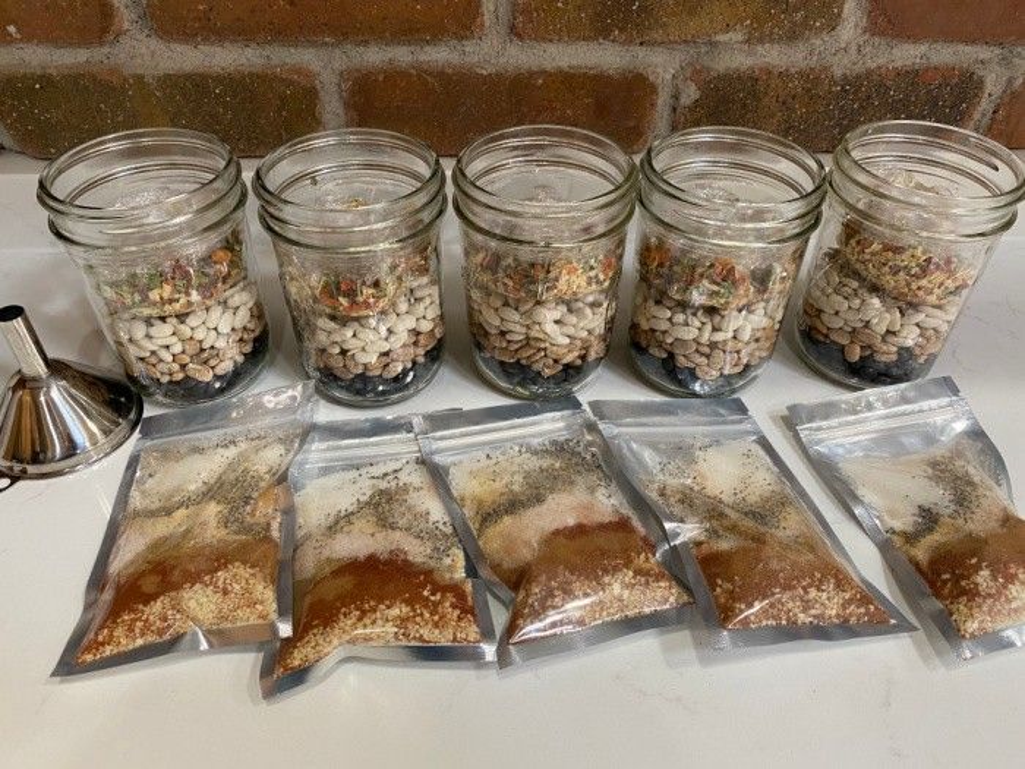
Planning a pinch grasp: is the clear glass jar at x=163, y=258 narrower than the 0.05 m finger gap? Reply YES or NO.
NO.
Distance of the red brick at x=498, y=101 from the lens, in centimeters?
66.1
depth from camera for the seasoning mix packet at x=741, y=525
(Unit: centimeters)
55.3
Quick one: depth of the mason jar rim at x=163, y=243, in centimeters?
56.2
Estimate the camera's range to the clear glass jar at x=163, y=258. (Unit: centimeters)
56.6
